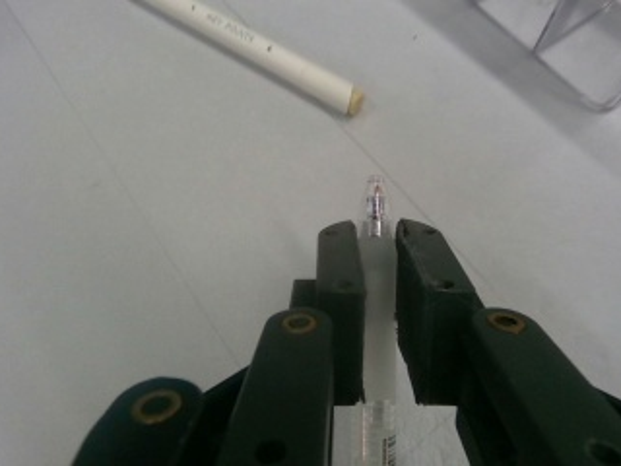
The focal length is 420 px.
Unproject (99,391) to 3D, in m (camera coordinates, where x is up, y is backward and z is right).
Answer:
(-0.058, -0.159, -0.076)

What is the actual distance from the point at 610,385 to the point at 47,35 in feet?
0.974

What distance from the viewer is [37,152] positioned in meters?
0.199

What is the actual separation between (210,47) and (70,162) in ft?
0.277

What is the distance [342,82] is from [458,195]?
69 mm

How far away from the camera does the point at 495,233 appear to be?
0.163 meters

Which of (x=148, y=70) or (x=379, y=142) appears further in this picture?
(x=148, y=70)

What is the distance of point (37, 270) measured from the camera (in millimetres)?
178

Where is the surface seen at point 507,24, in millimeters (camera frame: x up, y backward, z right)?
(102, -198, 96)

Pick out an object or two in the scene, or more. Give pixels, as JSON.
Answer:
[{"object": "clear pen", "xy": [373, 208]}]

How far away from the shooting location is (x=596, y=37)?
0.191 meters

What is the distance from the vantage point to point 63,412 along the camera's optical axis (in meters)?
0.157

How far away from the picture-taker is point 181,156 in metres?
0.191

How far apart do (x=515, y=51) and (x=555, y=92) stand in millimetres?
28

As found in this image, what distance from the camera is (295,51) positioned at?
20.5cm

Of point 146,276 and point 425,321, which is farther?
point 146,276

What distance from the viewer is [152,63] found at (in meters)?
0.211

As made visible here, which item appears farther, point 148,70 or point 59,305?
point 148,70
